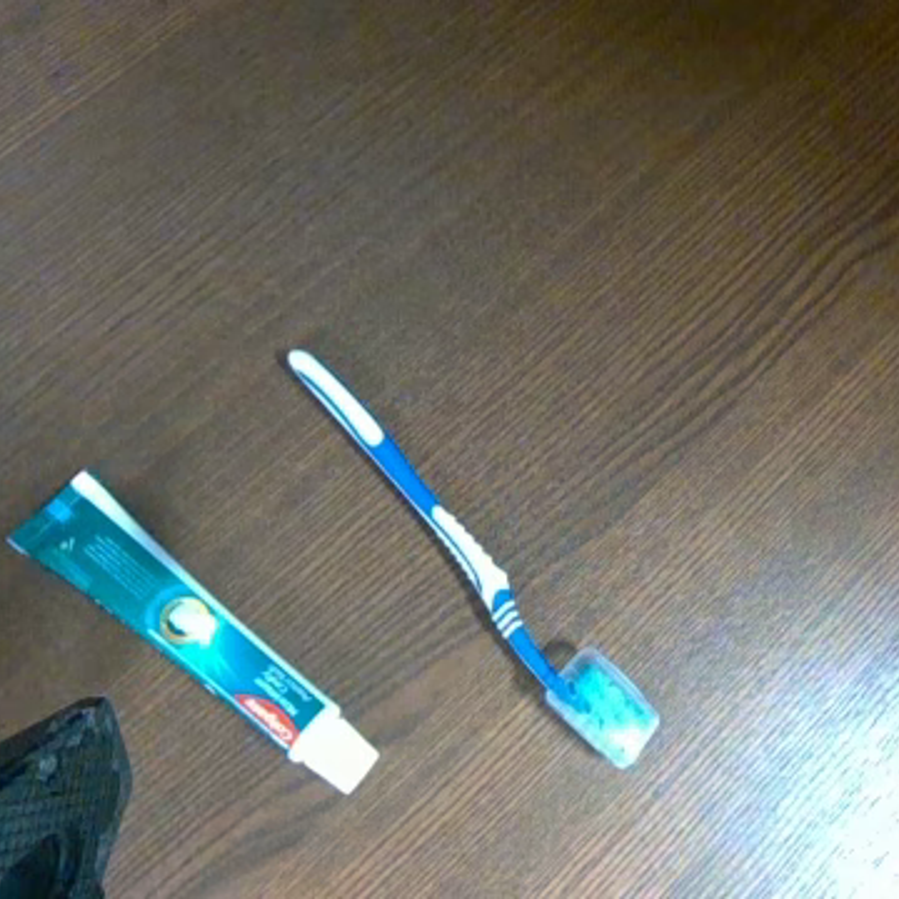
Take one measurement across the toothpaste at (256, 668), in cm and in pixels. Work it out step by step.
True span: about 14.4 cm
Opposite edges: (48, 508), (374, 759)
Apparent span = sqrt((374 - 48)^2 + (759 - 508)^2) = 411 px
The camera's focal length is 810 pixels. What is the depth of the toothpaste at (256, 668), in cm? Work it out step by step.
Distance = focal length * true span / apparent span = 810 * 14.4 / 411 = 28.4 cm
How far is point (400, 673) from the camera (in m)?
0.284
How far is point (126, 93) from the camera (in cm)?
33.7
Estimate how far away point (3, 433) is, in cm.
29.7
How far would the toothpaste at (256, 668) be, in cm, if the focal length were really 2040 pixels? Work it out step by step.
Distance = focal length * true span / apparent span = 2040 * 14.4 / 411 = 71.5 cm
